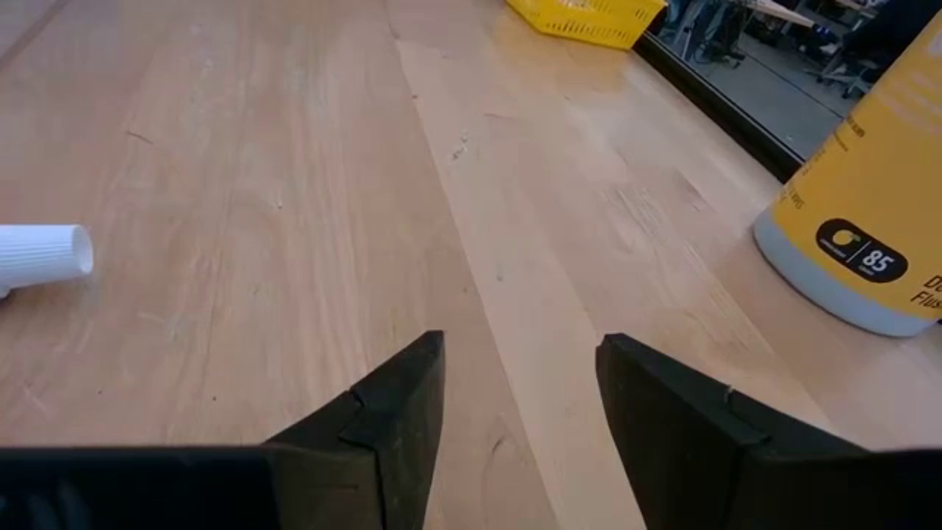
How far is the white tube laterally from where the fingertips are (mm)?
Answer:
Left: 128 millimeters
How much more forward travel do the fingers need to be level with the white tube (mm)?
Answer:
Around 27 millimeters
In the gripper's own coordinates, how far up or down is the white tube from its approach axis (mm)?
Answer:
Up: 14 millimeters
